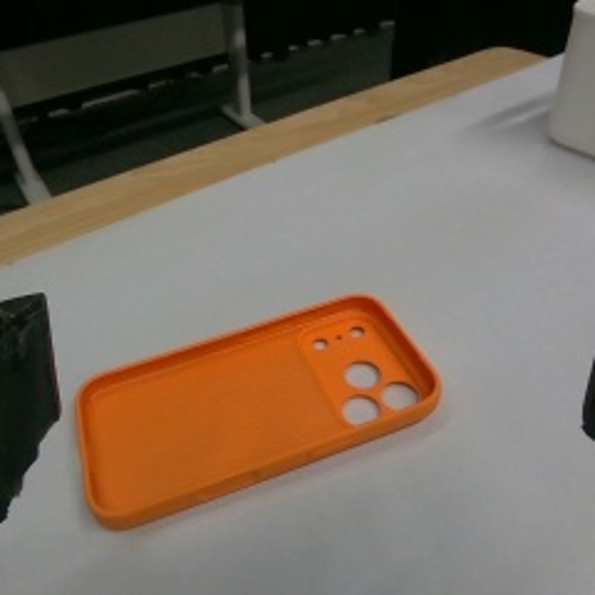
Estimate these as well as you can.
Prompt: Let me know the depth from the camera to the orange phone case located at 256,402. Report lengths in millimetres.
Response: Around 242 mm.

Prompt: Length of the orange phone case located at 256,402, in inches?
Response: Around 6.1 in.

